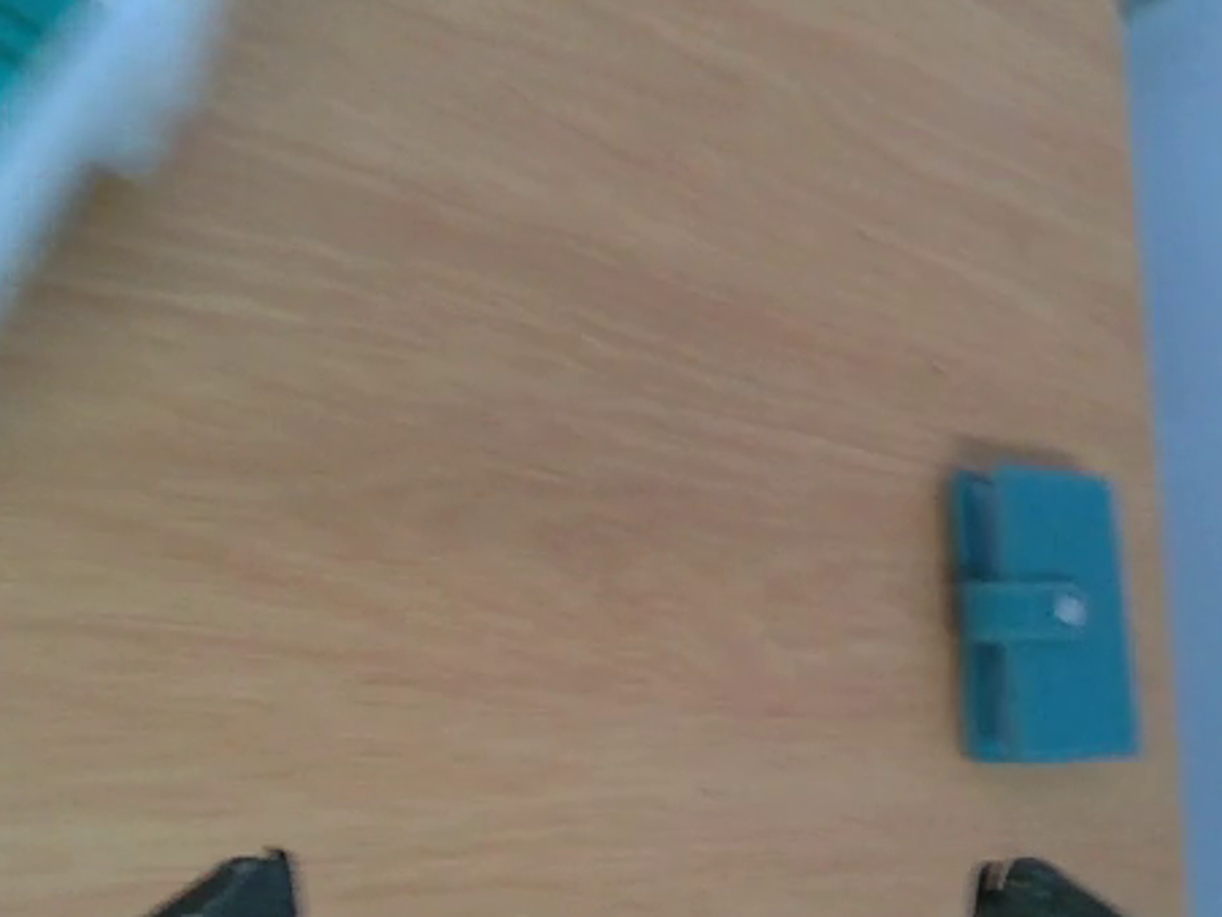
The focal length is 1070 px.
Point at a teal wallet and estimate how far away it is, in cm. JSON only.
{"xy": [1047, 669], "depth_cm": 37.0}
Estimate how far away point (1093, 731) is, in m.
0.375
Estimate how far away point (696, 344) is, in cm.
34.5
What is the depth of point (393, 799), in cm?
27.1
